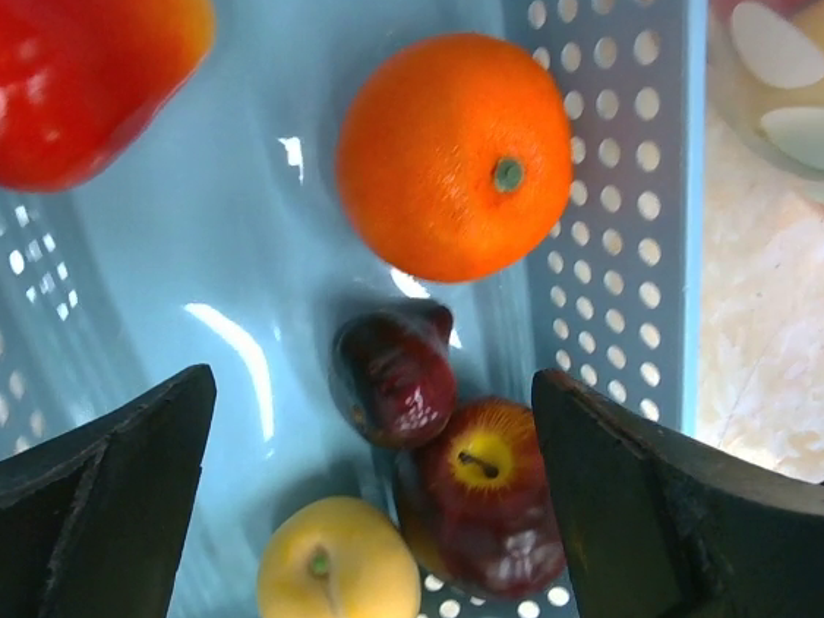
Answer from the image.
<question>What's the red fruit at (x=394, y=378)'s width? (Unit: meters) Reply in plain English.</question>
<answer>To fit around the red fruit at (x=394, y=378), the fingers should spread 0.042 metres.</answer>
